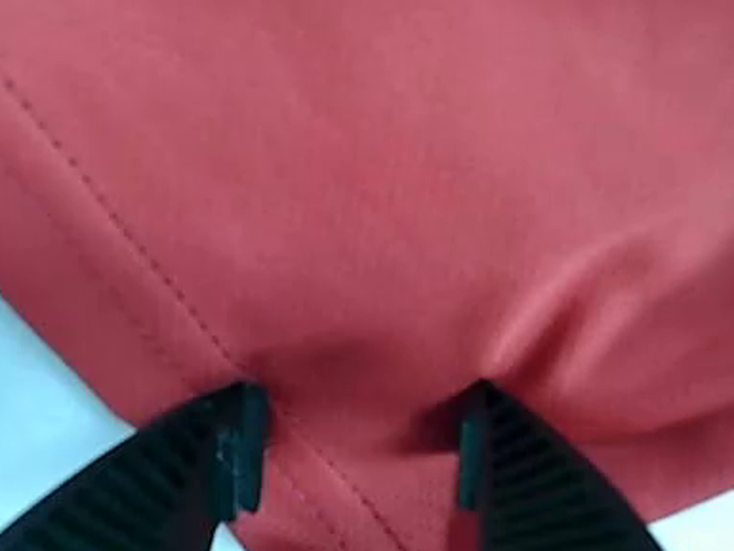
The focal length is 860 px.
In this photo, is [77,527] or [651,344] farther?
[651,344]

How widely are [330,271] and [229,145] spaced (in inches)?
0.93

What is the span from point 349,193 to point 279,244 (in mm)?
13

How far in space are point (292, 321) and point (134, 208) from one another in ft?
0.096

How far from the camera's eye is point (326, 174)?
12.2 cm

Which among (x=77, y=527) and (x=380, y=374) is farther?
(x=380, y=374)

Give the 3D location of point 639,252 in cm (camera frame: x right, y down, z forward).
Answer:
(4.0, -0.3, 13.3)

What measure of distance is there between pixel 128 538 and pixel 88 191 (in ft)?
0.160

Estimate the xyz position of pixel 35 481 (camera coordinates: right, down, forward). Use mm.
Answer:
(-55, 34, 140)

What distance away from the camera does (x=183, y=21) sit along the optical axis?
11.2 centimetres

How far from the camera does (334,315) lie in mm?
131

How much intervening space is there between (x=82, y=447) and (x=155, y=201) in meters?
0.047

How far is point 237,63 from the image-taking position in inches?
4.52

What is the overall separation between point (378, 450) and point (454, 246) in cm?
3.9

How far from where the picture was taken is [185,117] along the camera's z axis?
0.384 feet

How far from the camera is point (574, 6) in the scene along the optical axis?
0.382 ft

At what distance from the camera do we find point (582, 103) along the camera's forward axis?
12.2 centimetres

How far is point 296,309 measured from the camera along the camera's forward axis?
0.130m

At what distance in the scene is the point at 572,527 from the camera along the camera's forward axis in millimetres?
98

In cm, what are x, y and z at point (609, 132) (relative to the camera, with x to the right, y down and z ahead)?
(3.3, -2.0, 12.4)

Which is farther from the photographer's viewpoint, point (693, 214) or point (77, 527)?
point (693, 214)
